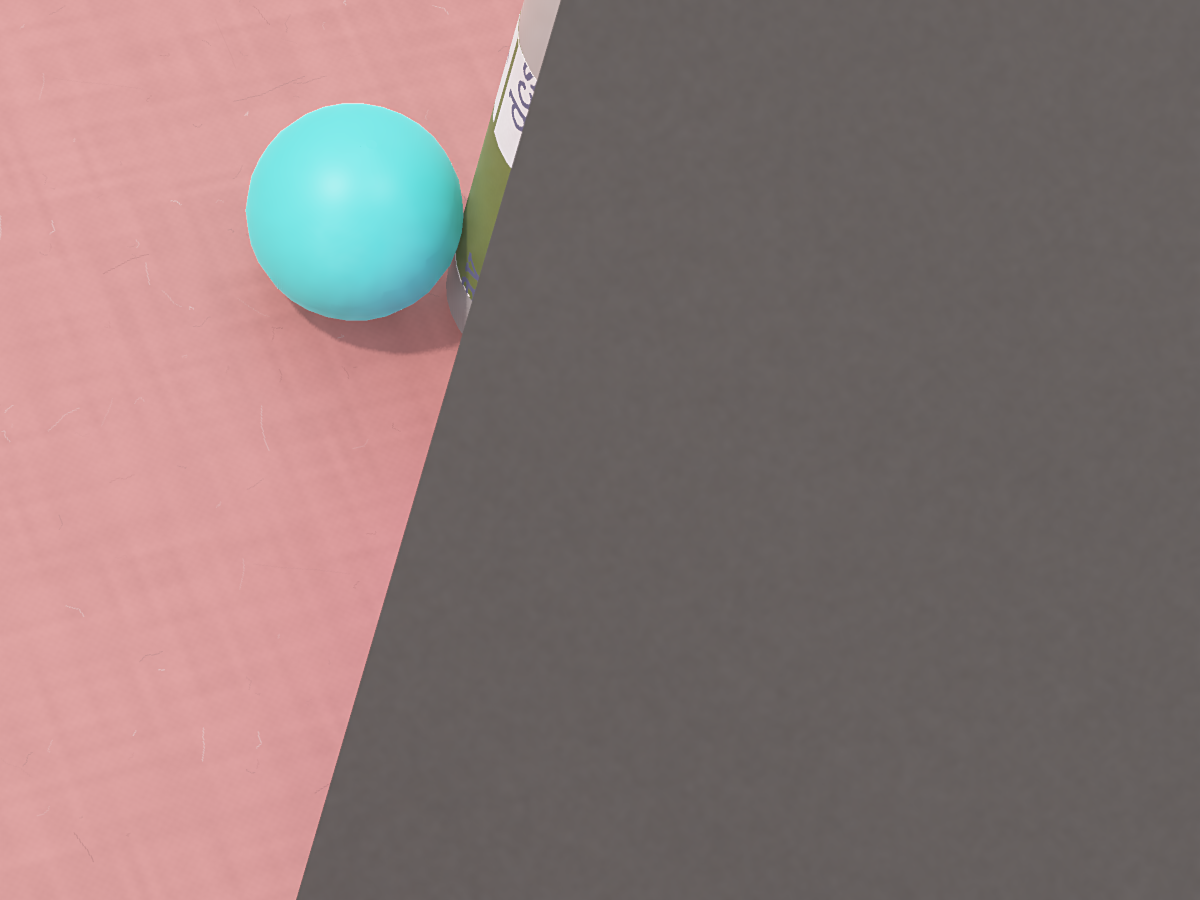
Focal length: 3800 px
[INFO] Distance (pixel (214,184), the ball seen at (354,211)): 0.07 meters
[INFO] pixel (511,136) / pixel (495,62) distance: 0.13 meters
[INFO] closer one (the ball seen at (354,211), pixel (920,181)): pixel (920,181)
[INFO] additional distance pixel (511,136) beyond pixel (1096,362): 0.47 meters
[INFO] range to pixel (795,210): 0.50 meters
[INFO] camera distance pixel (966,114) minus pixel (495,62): -0.61 meters
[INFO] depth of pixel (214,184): 1.03 meters
